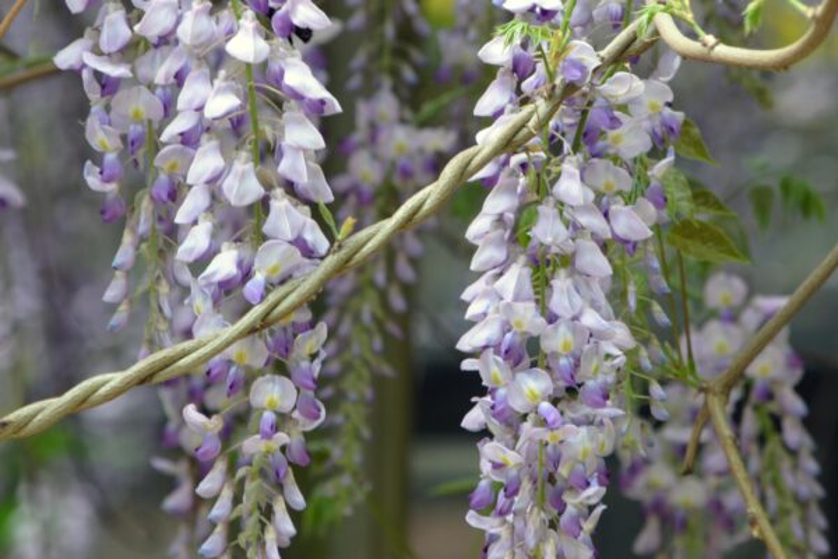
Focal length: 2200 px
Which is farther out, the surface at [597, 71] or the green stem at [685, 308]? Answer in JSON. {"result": "green stem at [685, 308]"}
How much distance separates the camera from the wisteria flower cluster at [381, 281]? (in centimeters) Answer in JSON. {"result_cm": 155.2}
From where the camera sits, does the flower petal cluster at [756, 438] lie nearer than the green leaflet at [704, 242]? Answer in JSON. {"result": false}
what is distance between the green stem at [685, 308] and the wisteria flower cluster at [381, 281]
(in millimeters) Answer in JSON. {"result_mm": 283}
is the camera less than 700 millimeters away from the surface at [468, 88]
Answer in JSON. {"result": false}
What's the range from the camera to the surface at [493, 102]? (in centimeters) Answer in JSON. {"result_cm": 116.2}
